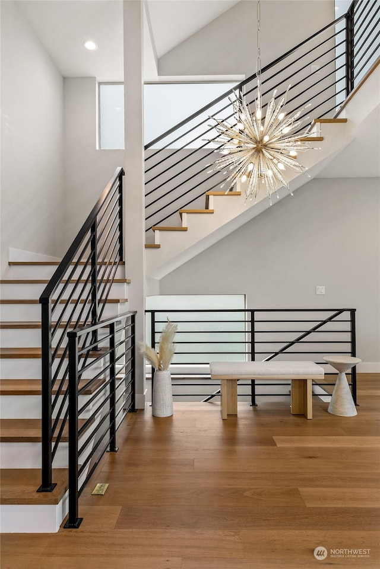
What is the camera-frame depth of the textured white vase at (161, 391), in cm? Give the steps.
Edge pixels: (162, 370), (162, 418)
True size across the view ≈ 39.6 cm
Size in pixels = 418 - 370 = 48 px
Focal length ≈ 370 px
Depth = focal length × true size / size in pixels = 370 × 39.6 / 48 = 305.2 cm
